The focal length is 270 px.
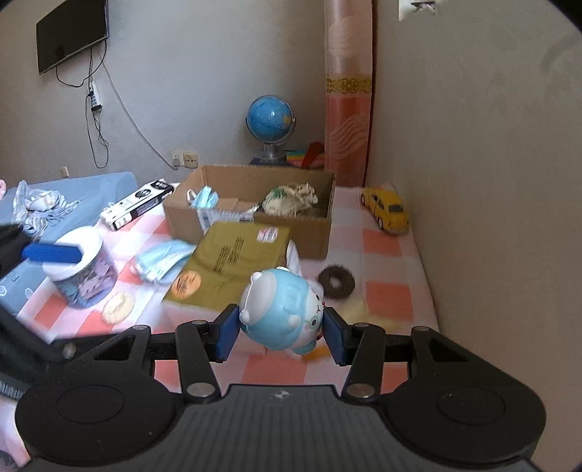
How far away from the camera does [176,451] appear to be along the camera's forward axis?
0.116 ft

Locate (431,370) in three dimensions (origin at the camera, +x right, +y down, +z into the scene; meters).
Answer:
(0.039, 0.032, 0.059)

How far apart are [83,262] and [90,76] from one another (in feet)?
5.177

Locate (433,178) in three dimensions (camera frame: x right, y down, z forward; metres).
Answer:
(0.199, -0.095, 0.314)

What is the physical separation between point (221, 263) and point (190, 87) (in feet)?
4.091

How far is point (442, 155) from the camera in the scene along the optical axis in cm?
28.2

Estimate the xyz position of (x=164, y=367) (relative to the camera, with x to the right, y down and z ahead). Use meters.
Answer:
(-0.116, 0.115, 0.227)

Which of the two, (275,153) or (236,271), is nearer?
(236,271)

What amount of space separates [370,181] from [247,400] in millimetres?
838

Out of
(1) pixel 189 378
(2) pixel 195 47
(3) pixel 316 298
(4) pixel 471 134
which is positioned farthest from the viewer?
(2) pixel 195 47

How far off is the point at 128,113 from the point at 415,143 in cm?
148.7

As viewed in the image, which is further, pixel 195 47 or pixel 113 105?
pixel 113 105

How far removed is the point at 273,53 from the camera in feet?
3.209

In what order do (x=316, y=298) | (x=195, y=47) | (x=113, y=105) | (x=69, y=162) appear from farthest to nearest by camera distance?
(x=69, y=162)
(x=113, y=105)
(x=195, y=47)
(x=316, y=298)

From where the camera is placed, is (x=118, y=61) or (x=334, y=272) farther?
(x=118, y=61)

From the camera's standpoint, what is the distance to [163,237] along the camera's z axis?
1.313 ft

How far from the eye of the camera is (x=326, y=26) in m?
0.621

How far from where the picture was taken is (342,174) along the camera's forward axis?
88.2cm

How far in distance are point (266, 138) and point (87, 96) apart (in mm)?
1203

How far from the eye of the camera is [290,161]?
1.096 metres

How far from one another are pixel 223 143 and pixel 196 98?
0.281m

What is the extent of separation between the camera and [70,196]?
0.751m

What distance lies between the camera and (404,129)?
439 mm
